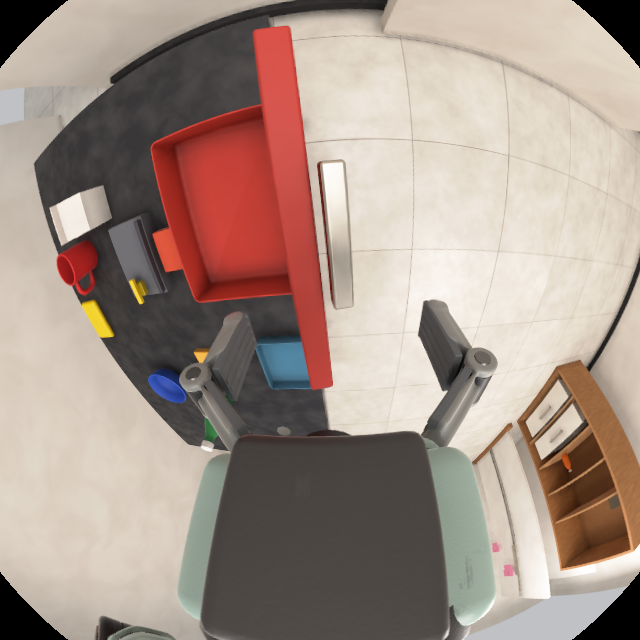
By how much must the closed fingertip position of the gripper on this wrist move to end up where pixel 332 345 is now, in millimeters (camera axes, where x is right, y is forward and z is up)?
(64, 1284, -147)

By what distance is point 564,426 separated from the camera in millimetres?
1310

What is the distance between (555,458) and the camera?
1.342 m

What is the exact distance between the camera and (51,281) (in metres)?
0.761

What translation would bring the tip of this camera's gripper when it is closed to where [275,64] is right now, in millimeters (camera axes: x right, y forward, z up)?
(-29, -69, 118)

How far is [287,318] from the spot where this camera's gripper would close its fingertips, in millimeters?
292

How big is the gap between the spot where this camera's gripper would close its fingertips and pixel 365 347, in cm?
132.0

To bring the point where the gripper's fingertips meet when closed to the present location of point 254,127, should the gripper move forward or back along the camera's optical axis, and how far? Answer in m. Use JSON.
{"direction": "forward", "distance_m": 0.103}

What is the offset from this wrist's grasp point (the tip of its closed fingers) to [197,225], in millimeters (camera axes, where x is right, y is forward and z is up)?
(-194, 184, 144)

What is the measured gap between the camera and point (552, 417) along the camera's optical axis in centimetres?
157.4

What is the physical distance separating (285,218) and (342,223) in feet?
0.094

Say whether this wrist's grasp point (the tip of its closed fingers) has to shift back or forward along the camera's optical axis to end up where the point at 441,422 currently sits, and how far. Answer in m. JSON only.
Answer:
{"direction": "back", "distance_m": 0.068}

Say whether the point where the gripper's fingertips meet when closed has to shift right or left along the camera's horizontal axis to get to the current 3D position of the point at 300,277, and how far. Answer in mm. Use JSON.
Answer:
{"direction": "left", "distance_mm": 20}

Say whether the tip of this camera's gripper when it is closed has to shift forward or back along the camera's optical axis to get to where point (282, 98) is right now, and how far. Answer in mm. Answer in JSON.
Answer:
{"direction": "back", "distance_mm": 58}

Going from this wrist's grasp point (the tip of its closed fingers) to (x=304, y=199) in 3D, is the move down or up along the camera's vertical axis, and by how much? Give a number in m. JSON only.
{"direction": "up", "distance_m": 0.060}

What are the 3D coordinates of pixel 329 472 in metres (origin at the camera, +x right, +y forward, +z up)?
(0.001, 0.030, -0.021)

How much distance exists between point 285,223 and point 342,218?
0.029 meters

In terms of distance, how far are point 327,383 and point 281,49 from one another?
217 mm

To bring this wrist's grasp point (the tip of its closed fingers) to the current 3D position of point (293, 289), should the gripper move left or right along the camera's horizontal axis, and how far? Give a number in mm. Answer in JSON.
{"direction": "left", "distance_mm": 24}

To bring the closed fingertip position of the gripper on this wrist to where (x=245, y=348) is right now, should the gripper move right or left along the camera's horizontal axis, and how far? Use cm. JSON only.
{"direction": "left", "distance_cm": 4.9}
